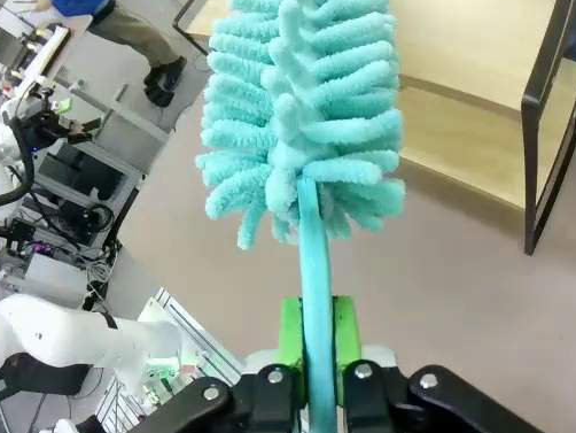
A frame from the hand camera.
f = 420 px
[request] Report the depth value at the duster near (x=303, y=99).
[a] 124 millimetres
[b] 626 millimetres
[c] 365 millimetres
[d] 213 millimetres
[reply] [a]
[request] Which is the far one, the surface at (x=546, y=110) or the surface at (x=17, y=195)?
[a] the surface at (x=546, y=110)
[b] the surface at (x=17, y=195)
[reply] [b]
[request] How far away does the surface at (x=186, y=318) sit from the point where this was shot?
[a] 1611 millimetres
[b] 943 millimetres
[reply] [b]
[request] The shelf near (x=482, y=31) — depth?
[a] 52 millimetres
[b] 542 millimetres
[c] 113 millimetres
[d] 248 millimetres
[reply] [d]
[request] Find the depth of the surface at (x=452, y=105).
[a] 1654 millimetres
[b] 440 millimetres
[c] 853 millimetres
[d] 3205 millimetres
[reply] [b]
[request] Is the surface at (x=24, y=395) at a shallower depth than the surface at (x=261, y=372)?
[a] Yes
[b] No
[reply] [b]
